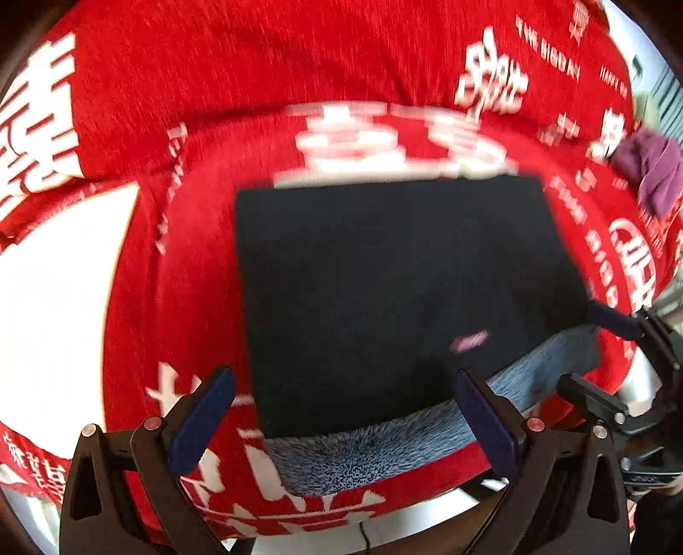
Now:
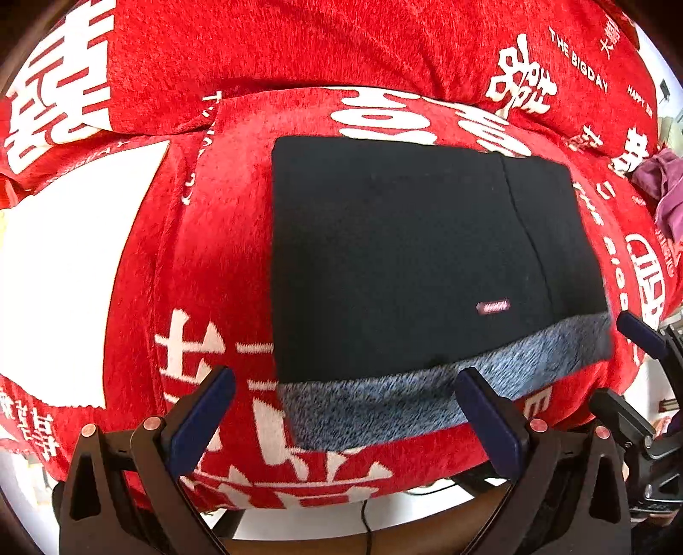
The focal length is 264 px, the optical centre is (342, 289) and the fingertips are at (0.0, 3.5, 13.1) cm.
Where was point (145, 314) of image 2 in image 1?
[135, 368]
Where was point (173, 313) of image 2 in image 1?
[160, 366]
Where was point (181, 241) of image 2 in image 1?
[160, 293]
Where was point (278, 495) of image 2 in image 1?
[282, 525]
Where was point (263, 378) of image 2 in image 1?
[251, 427]
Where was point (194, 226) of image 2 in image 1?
[171, 276]
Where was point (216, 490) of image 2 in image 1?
[224, 523]
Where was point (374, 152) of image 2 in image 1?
[336, 196]
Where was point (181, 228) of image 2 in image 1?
[159, 278]
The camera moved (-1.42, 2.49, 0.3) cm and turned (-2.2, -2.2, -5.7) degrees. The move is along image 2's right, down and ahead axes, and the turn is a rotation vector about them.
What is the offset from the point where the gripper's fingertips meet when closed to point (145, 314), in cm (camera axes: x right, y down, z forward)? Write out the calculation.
Same point in image 1: (135, 368)
Lens distortion: too large to triangulate
Estimated depth ≈ 18.5 cm
Right of the camera ≈ -17.4 cm
Down from the camera ≈ 2.1 cm
From the fingertips = (right, down, depth) - fingertips = (-17.4, 2.1, 18.5) - (0.0, 3.5, 13.1) = (-17.4, -1.4, 5.4) cm
Would closing now pinch that exact spot? no
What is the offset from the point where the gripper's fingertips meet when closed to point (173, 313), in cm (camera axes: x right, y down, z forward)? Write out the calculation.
Same point in image 1: (160, 366)
Lens distortion: too large to triangulate
Estimated depth ≈ 18.5 cm
Right of the camera ≈ -13.9 cm
Down from the camera ≈ 1.9 cm
From the fingertips = (right, down, depth) - fingertips = (-13.9, 1.9, 18.5) - (0.0, 3.5, 13.1) = (-13.9, -1.6, 5.4) cm
Would closing now pinch that exact spot? no
